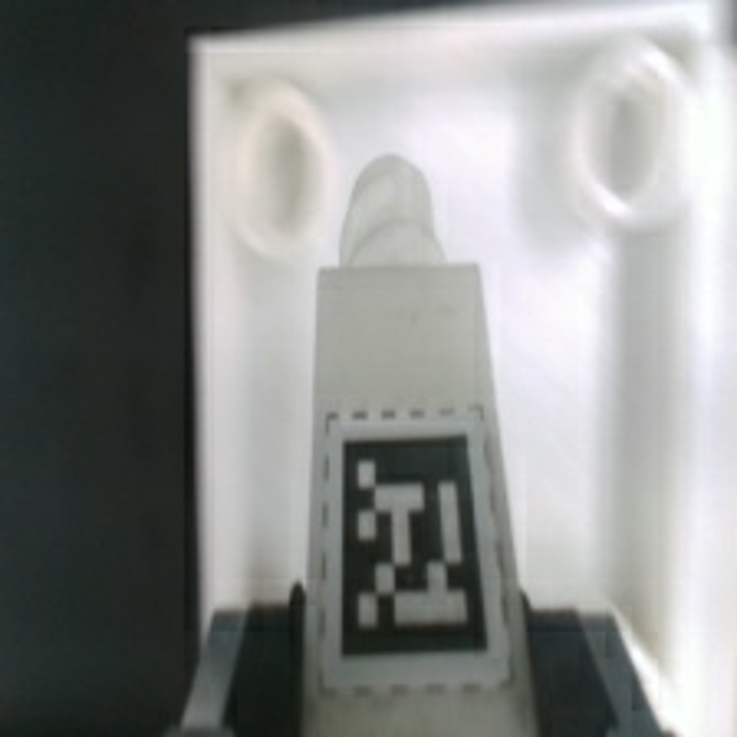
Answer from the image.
Find the wide white rimmed panel and give the pixel. If something is missing from the image, reply "skip".
Answer:
495,231
Tell me if the spot at pixel 228,472 is beyond 400 millimeters from the camera.
Answer:
No
In this image, is the spot at pixel 133,626 over 300 millimeters away from the camera?
Answer:
No
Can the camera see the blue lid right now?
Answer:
No
